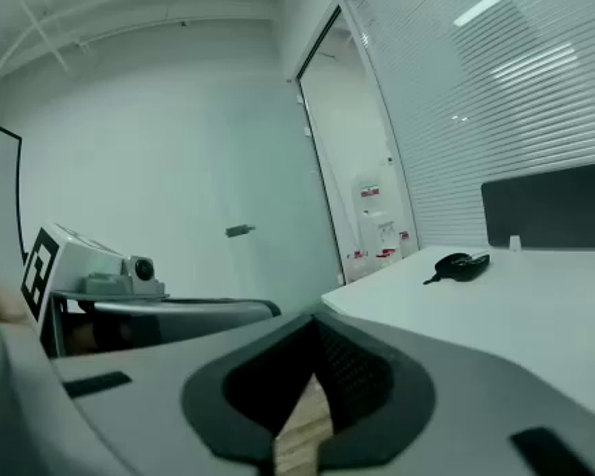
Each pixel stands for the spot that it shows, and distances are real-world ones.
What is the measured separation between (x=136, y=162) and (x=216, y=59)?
1.166m

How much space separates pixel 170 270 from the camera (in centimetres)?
140.6

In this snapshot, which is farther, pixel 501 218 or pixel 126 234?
pixel 126 234

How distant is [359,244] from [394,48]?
174.4 cm

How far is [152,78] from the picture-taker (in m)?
1.284

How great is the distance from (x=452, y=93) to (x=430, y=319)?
0.784 meters

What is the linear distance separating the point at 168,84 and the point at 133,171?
0.807 m

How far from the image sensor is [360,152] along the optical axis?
209.5 cm

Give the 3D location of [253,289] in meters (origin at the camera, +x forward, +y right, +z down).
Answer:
(1.588, -0.340, 0.399)

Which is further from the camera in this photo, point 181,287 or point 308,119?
point 308,119

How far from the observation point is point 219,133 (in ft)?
4.851

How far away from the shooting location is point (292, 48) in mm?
1432

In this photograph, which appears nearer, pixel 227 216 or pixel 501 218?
pixel 501 218

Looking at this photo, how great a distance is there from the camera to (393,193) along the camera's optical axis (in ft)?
6.395

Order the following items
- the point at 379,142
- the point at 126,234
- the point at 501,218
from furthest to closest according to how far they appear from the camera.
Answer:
the point at 379,142 > the point at 126,234 > the point at 501,218

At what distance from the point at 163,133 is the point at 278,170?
3.188 ft

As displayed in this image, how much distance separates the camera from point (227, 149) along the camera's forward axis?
150.1cm

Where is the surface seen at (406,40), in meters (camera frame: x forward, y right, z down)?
(0.589, 0.467, -0.860)

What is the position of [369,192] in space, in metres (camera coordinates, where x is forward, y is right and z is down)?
(1.969, 0.734, -0.459)

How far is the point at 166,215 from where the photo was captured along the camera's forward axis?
54.82 inches

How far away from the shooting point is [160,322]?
0.305ft

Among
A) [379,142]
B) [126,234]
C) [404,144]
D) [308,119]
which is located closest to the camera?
[404,144]

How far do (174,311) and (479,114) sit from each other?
0.902 m
